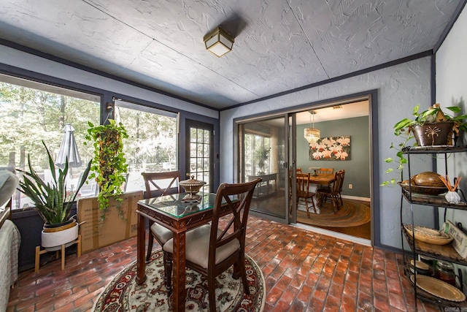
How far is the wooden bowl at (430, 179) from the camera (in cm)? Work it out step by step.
Edge pixels: (412, 179), (442, 181)
Real span: about 25.0 cm
Span in the image = sqrt((442 - 412)^2 + (181 - 179)^2) = 30 px
Focal length: about 170 px
Distance from the camera = focal length * real span / span in the image = 170 * 25.0 / 30 = 141.7 cm
